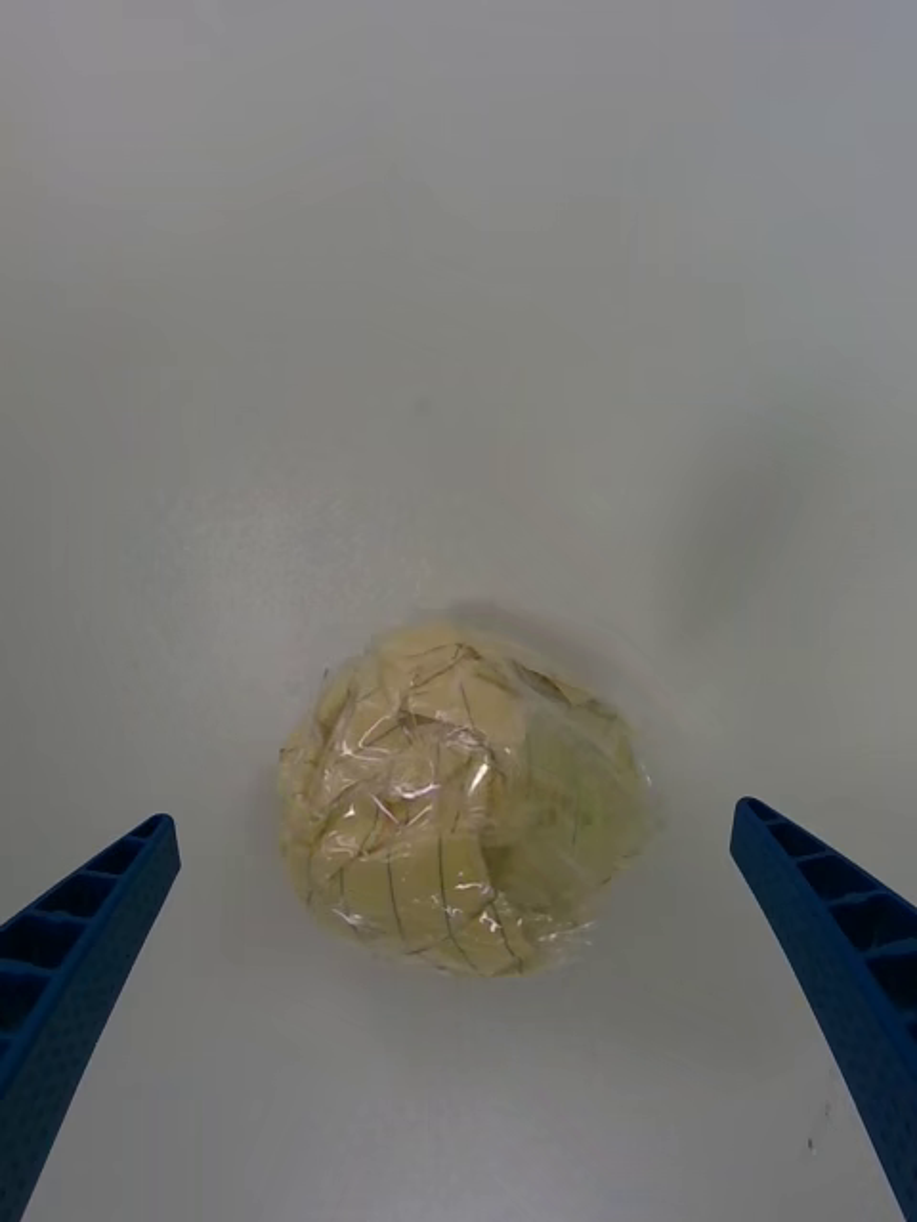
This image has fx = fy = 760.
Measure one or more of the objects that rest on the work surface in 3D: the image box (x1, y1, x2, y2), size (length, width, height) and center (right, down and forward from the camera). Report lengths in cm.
- yellow plastic-wrapped ball: [281, 622, 650, 976]; [5.6, 5.3, 5.8]; [0.0, 3.1, 14.1] cm

